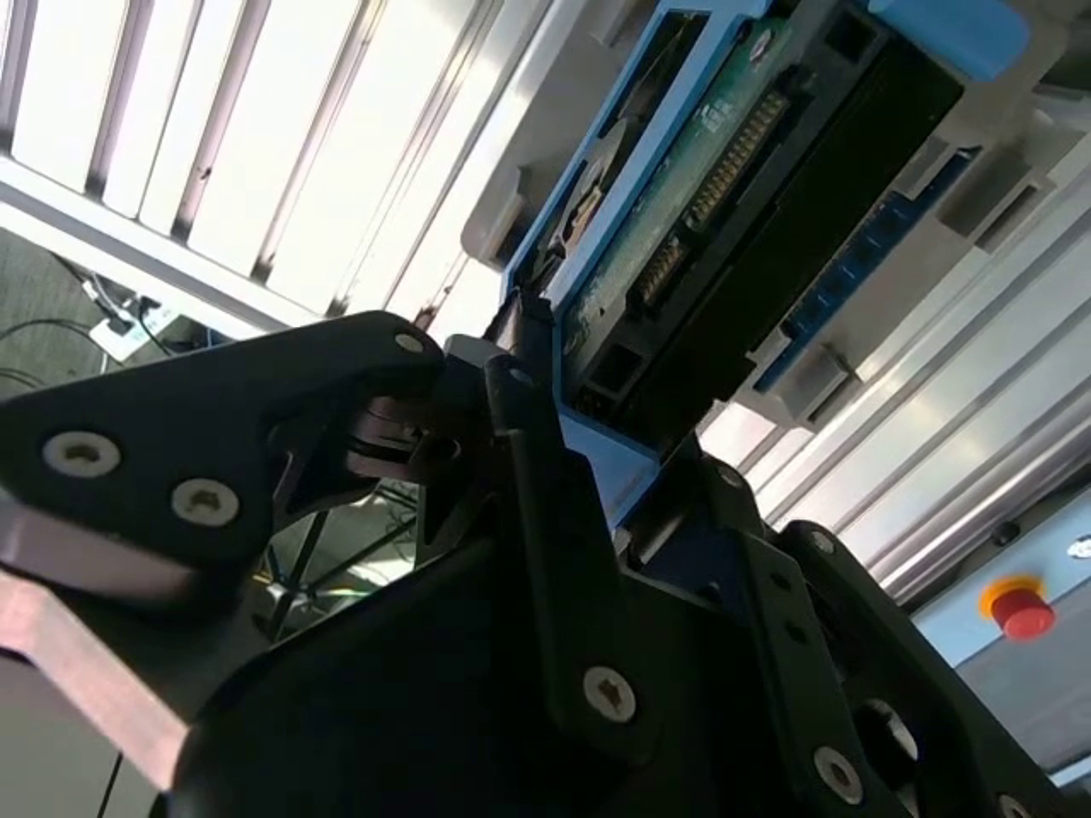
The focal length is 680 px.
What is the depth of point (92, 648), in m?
0.06
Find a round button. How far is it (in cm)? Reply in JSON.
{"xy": [1025, 614], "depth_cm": 37.7}
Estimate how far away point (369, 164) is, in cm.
30.4
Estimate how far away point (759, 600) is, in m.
0.09
